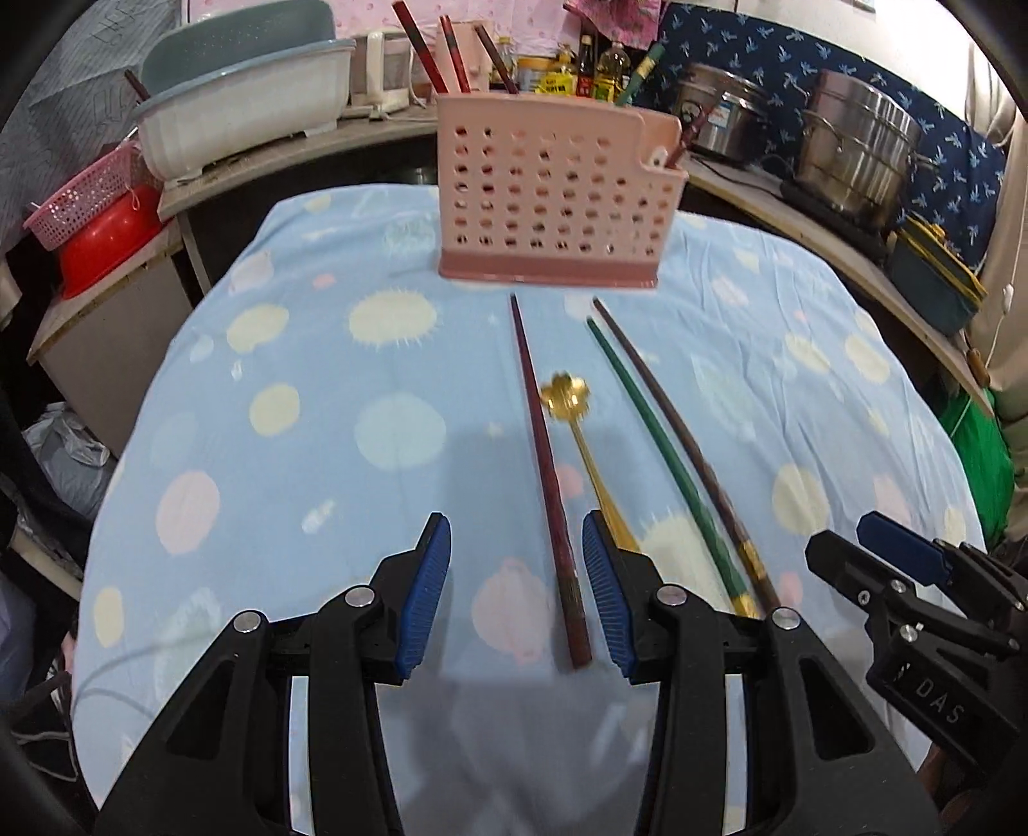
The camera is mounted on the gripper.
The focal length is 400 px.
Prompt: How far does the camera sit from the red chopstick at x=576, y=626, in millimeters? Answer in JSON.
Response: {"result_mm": 142}

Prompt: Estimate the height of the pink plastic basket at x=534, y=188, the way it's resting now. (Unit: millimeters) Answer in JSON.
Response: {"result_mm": 137}

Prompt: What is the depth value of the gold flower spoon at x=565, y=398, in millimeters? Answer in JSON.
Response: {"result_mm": 215}

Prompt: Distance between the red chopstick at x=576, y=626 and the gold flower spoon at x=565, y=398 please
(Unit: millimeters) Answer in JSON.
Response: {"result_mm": 119}

